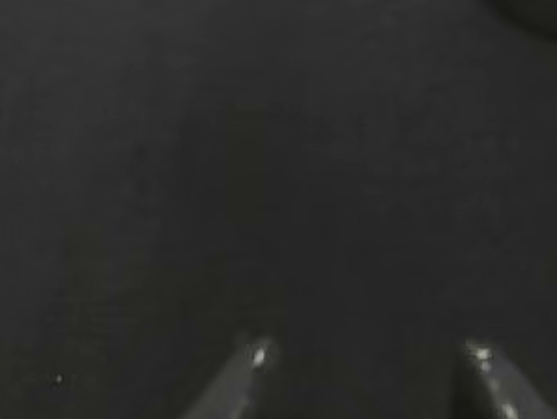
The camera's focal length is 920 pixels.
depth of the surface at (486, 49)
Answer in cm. Approx. 41.0 centimetres
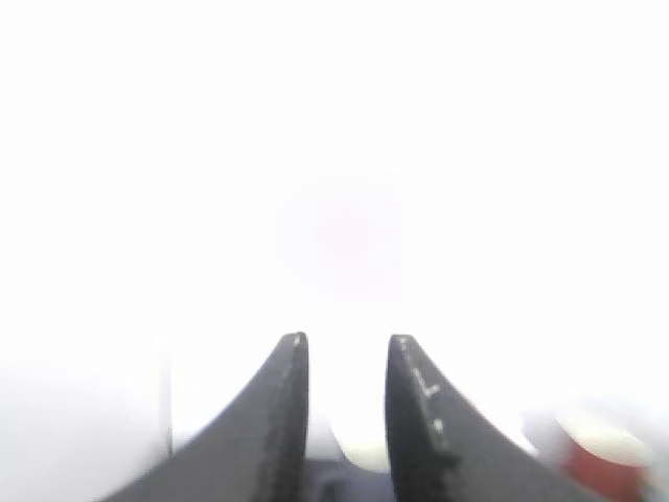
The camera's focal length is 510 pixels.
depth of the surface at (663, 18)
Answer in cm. Approx. 53.4 centimetres
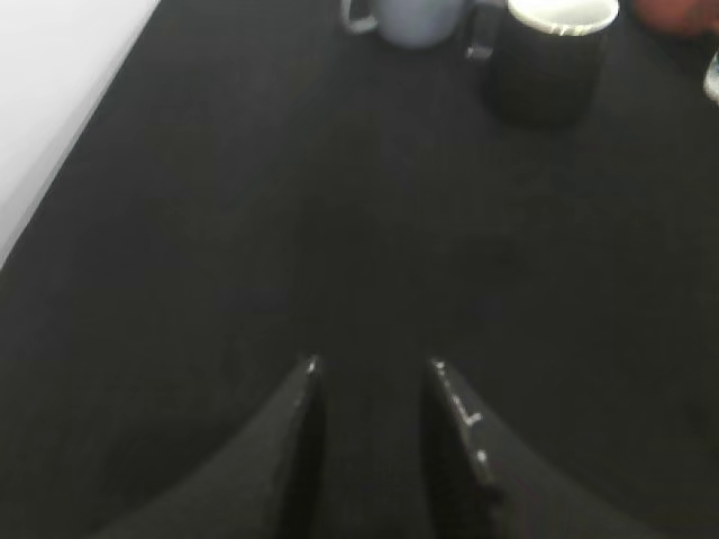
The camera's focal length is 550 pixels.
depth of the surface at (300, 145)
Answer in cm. Approx. 42.3 centimetres
